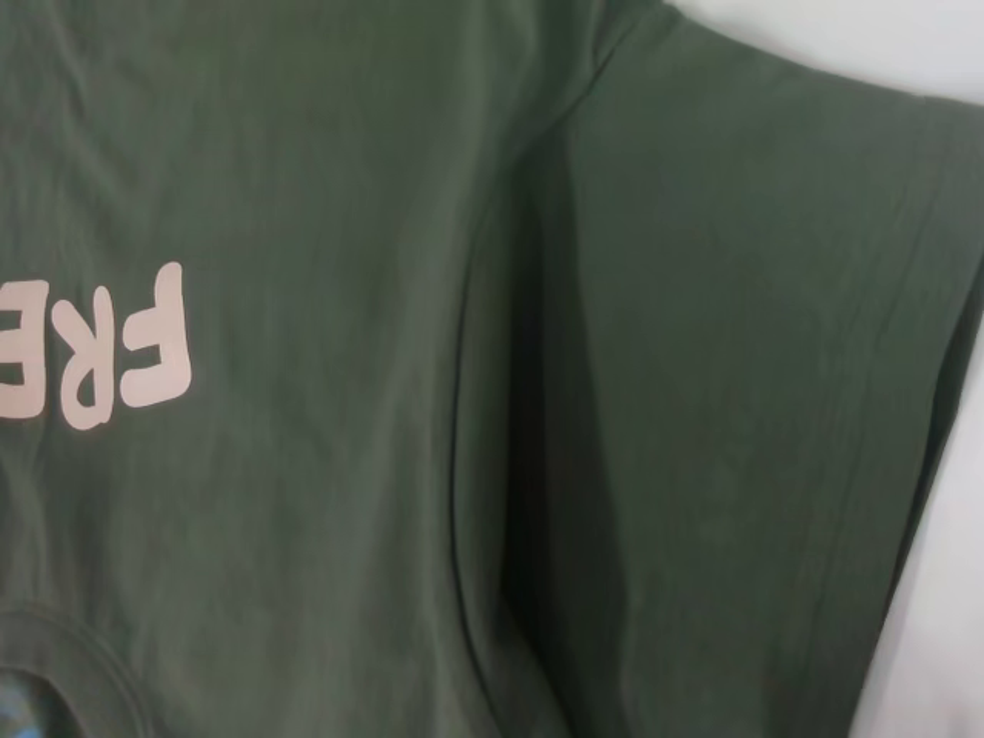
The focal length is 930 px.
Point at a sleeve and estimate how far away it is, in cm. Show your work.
Location: (757, 260)
Edges: (538, 348), (926, 451)
Apparent size = sqrt((926 - 538)**2 + (451 - 348)**2) = 401 px
True size ~ 9.7 cm
Depth = focal length * true size / apparent size = 930 * 9.7 / 401 = 22.5 cm
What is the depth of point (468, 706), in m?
0.229
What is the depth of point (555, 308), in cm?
24.8
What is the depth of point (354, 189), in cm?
28.7
